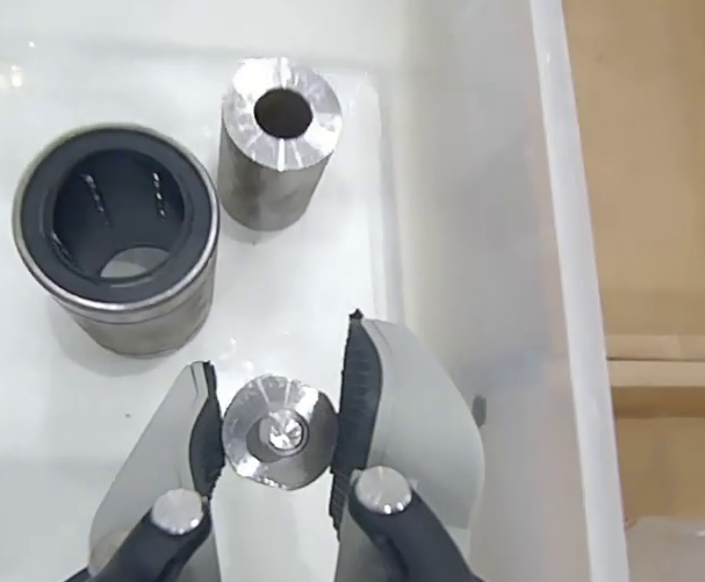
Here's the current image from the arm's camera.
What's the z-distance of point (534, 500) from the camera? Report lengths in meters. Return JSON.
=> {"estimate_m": 0.137}
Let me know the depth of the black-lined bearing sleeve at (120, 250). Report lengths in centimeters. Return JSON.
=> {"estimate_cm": 20.0}
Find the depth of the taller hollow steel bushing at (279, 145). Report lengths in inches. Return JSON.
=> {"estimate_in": 6.9}
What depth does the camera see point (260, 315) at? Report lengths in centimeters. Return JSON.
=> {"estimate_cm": 21.2}
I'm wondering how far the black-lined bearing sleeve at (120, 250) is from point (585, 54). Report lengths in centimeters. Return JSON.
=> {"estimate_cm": 23.1}
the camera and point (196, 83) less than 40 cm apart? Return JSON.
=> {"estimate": true}
